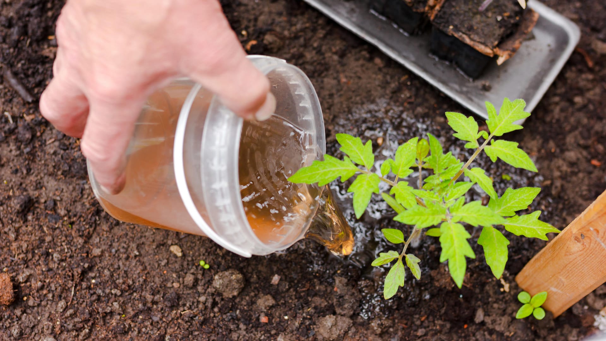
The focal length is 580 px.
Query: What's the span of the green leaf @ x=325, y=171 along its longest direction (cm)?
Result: about 3.9 cm
